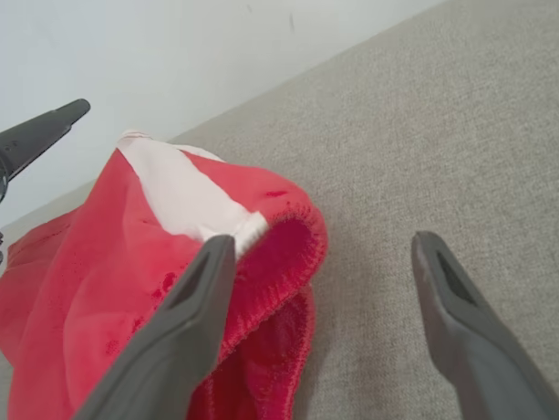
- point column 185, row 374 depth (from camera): 82mm
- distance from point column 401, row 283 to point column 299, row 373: 50mm
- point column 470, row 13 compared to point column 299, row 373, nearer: Point column 299, row 373
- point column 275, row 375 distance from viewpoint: 157mm
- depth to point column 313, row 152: 259mm
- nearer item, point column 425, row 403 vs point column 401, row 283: Point column 425, row 403
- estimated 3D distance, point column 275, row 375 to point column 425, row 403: 53mm
